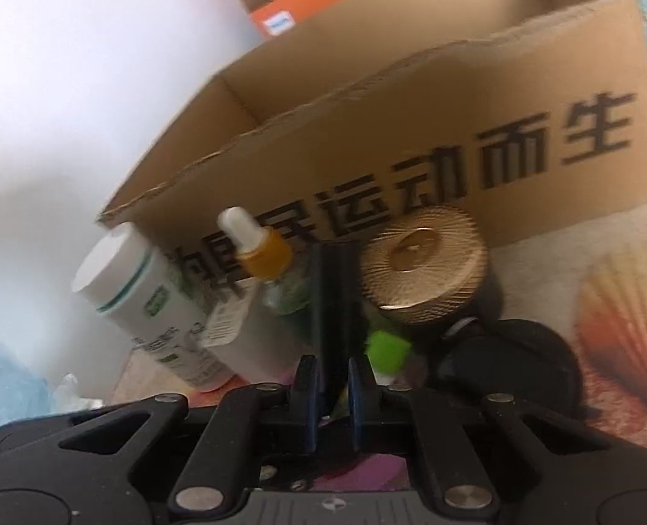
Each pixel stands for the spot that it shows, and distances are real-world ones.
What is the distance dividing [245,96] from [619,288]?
1.162 ft

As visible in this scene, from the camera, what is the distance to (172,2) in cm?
114.2

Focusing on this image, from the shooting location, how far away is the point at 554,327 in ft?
0.570

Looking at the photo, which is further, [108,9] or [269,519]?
[108,9]

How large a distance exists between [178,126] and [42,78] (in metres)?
0.733

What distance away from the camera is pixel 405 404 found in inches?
3.64

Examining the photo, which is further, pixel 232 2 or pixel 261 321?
pixel 232 2

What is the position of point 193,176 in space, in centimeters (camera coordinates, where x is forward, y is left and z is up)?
(21.7, 6.4, 4.2)

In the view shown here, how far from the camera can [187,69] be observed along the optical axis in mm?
1165

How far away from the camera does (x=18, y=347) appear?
69.7 centimetres

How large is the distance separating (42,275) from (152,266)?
2.280ft

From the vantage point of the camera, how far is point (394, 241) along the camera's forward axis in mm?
199

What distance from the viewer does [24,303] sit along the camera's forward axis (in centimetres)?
72.4

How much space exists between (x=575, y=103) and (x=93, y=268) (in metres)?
0.241

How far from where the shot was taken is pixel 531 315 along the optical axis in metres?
0.185

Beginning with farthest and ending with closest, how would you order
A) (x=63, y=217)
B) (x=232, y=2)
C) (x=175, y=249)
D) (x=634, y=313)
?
(x=232, y=2) > (x=63, y=217) > (x=175, y=249) > (x=634, y=313)

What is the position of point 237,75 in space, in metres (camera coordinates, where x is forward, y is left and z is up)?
(0.393, 0.080, 0.171)

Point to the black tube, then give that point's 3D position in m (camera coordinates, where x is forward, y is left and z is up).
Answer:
[331,303], at (0.164, -0.003, -0.015)
